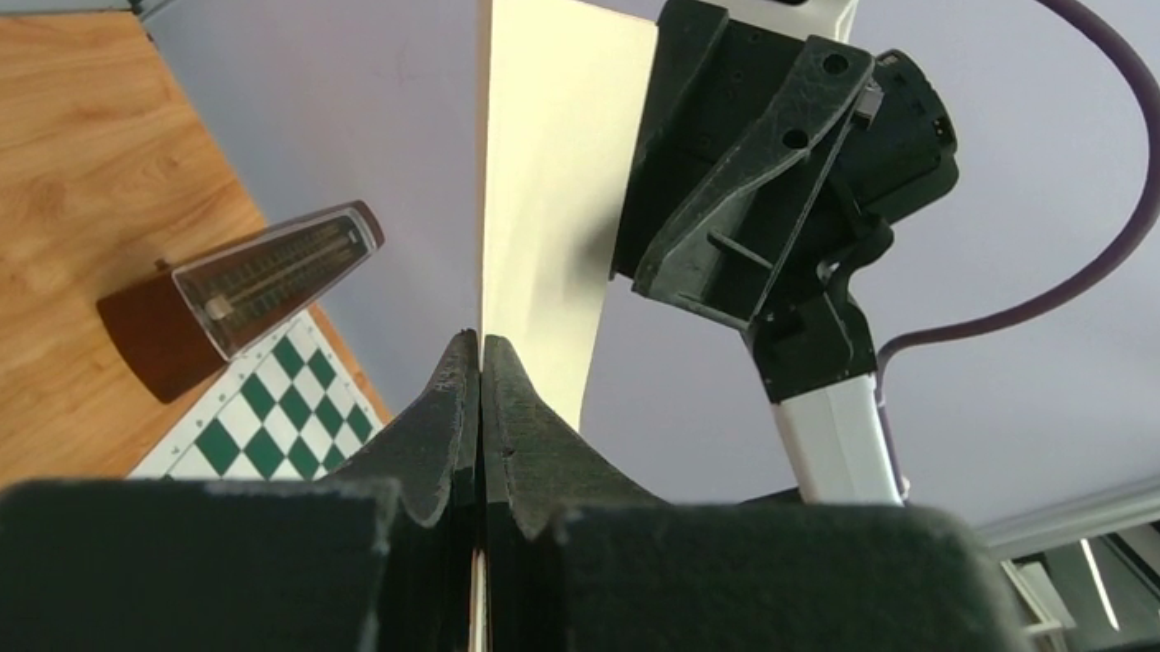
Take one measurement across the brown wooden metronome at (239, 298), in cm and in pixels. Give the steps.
Actual size ~ 21.0 cm
Endpoints: (124, 356), (380, 228)
Size in the image = sqrt((380 - 124)**2 + (356 - 228)**2) = 286 px
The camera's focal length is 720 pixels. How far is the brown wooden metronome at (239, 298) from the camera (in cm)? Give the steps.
Depth = focal length * actual size / size in the image = 720 * 21.0 / 286 = 52.9 cm
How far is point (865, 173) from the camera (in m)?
0.314
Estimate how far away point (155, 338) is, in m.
0.516
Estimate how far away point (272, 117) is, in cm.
80.4
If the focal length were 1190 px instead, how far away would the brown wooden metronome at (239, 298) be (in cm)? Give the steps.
Depth = focal length * actual size / size in the image = 1190 * 21.0 / 286 = 87.4 cm
